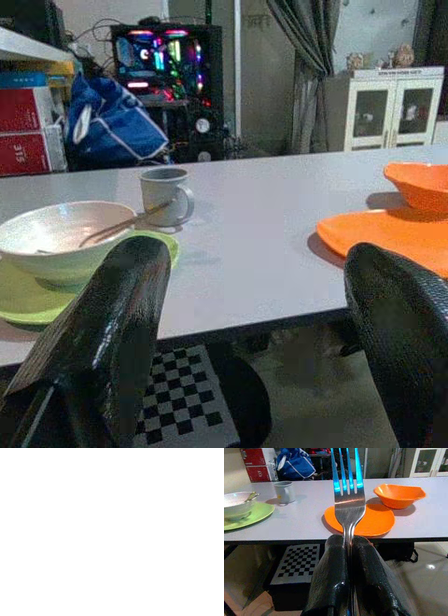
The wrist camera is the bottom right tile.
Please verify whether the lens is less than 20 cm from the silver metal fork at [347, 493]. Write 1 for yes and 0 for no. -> 1
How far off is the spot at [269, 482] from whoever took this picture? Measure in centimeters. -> Depth: 95.2 cm.
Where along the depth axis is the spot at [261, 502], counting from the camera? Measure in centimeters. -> Its depth is about 62.2 cm.
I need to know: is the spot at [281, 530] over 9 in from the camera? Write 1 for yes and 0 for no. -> 1
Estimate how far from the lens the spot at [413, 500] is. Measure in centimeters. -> Somewhere near 44.1 cm.
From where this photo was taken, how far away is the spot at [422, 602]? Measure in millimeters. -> 872 mm or so.
